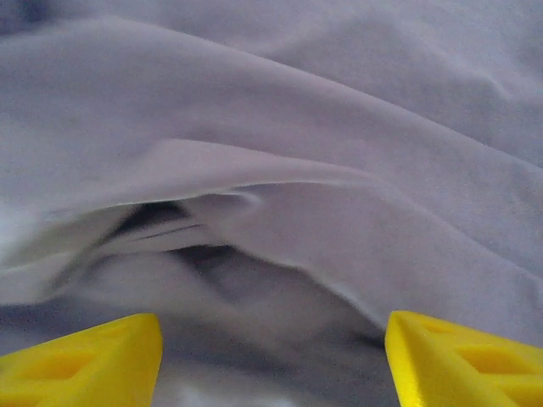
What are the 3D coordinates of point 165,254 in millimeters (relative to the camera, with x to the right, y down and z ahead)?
(-33, 16, 109)

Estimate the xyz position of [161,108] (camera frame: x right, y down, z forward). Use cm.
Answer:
(-3.6, -3.2, 11.2)

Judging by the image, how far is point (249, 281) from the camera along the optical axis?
0.380ft

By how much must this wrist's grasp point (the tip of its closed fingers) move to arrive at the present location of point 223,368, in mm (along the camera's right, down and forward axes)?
(-16, 21, 20)

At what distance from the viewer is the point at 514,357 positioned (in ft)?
0.216

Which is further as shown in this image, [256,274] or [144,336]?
[256,274]

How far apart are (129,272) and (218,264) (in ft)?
0.095

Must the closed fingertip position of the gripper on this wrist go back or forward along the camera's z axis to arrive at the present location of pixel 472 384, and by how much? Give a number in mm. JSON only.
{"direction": "back", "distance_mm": 36}

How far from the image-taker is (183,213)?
106 mm

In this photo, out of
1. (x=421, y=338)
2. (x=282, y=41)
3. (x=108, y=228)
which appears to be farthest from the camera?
(x=282, y=41)

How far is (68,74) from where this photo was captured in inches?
4.20

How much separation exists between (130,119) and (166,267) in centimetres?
5.0

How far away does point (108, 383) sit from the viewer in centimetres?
6.6

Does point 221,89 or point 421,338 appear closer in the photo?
point 421,338

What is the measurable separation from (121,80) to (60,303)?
7.5cm

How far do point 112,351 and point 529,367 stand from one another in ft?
0.270

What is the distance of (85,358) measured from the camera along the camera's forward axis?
71 millimetres

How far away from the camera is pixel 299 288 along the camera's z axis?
11.6 centimetres

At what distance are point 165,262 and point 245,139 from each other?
0.050 metres

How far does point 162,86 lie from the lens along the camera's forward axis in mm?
111

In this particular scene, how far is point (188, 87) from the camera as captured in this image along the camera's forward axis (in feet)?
0.369

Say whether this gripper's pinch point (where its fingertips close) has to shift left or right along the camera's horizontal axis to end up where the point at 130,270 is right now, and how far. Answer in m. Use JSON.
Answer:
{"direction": "left", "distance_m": 0.046}

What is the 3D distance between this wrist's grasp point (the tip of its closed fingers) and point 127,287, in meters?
0.050

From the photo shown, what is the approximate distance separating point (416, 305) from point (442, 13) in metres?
0.118

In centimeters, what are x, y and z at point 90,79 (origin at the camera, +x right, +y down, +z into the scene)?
(-5.8, -4.1, 10.8)

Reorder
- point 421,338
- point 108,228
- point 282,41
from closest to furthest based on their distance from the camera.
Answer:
point 421,338 < point 108,228 < point 282,41
